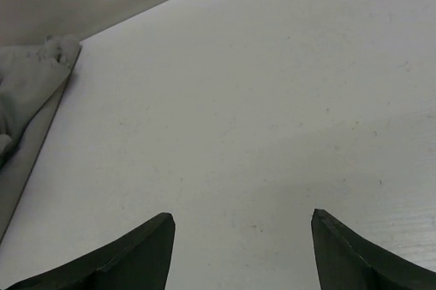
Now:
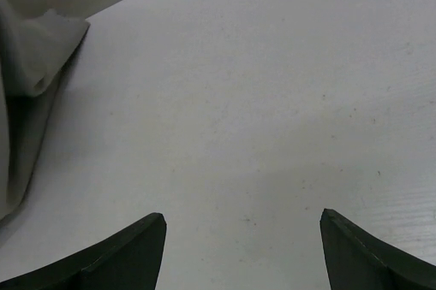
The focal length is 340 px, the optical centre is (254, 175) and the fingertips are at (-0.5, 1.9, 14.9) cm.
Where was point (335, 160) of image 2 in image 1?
[339, 169]
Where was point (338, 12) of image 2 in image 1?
[340, 31]
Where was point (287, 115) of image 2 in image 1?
[292, 128]
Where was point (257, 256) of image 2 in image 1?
[263, 261]
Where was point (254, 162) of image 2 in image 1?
[261, 172]
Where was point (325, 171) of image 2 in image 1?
[329, 180]
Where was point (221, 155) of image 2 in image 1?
[228, 165]
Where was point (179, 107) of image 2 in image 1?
[187, 119]
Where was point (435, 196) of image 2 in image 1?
[434, 204]
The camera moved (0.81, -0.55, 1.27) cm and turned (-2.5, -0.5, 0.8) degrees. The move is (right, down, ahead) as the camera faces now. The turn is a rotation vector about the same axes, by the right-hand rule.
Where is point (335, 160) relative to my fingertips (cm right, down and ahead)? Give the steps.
Same point in image 1: (339, 169)
Lens distortion: small
Corrected for the turn = (339, 169) rotated by (2.5, 0.5, -0.8) degrees = (342, 153)
Shift in x = 342 - 335 = 7 px, too small to triangulate
Estimated depth ≈ 26.6 cm
Right of the camera = (x - centre x) · depth / focal length = (335 - 254) · 26.6 / 340 = 6.3 cm
Down from the camera = (y - centre y) · depth / focal length = (160 - 175) · 26.6 / 340 = -1.2 cm
Offset = (right, down, depth) - fingertips = (6.3, -1.2, 26.6) - (-0.5, 1.9, 14.9) = (6.8, -3.1, 11.7) cm
If I closed now, would that point be between the fingertips? no
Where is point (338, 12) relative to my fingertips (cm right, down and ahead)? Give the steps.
Same point in image 1: (340, 31)
Lens distortion: small
Corrected for the turn = (340, 31) rotated by (2.5, 0.5, -0.8) degrees = (343, 12)
Shift in x = 343 - 338 = 5 px, too small to triangulate
Estimated depth ≈ 31.6 cm
Right of the camera ≈ 7.9 cm
Down from the camera ≈ -15.3 cm
Offset = (right, down, depth) - fingertips = (7.9, -15.3, 31.6) - (-0.5, 1.9, 14.9) = (8.4, -17.2, 16.7) cm
If I closed now, would that point be between the fingertips? no
